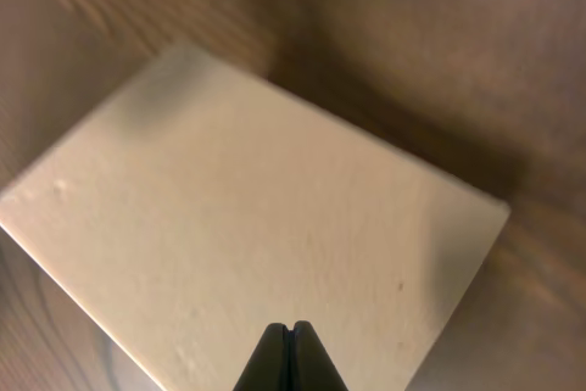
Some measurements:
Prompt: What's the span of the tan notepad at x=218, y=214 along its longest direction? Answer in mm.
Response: 200 mm.

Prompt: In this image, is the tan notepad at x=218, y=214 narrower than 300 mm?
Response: Yes.

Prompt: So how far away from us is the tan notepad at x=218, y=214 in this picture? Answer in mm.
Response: 183 mm.

